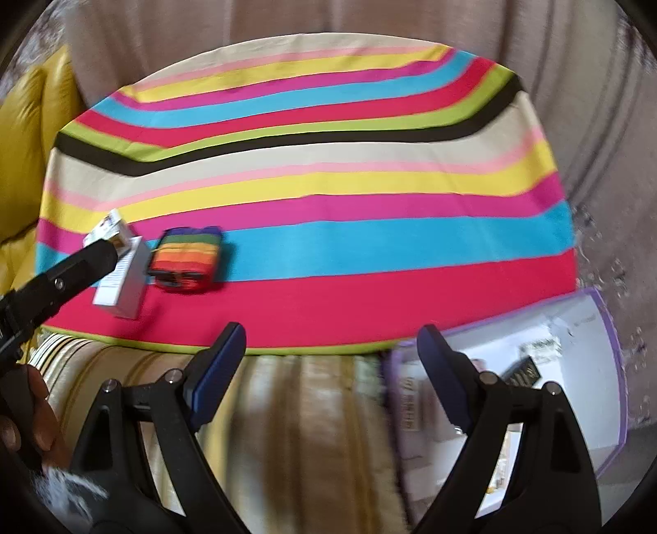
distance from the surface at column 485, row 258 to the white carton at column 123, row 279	37cm
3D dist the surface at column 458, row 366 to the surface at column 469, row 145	39cm
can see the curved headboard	no
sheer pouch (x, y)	no sheer pouch in view
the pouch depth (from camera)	19cm
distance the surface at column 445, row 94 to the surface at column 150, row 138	61cm
